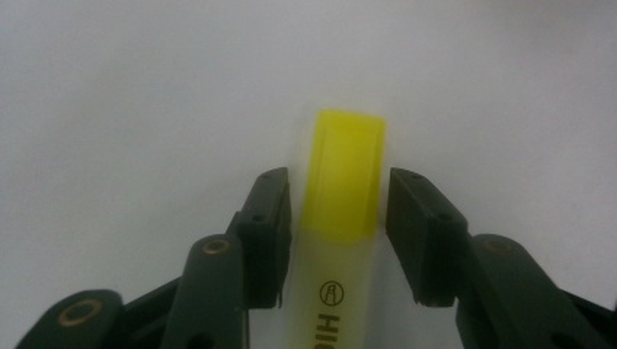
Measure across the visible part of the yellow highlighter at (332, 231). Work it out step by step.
Actual size ≈ 2.1 cm
Edges: (300, 228), (373, 236)
Apparent size = √((373 - 300)² + (236 - 228)²) = 73 px
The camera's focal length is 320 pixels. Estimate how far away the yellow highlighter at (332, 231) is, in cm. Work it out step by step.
Depth = focal length · actual size / apparent size = 320 · 2.1 / 73 = 9.2 cm
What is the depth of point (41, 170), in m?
0.108
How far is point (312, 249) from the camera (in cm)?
9.6
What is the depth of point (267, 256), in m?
0.071
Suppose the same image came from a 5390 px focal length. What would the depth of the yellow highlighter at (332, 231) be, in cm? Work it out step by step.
Depth = focal length · actual size / apparent size = 5390 · 2.1 / 73 = 155.1 cm
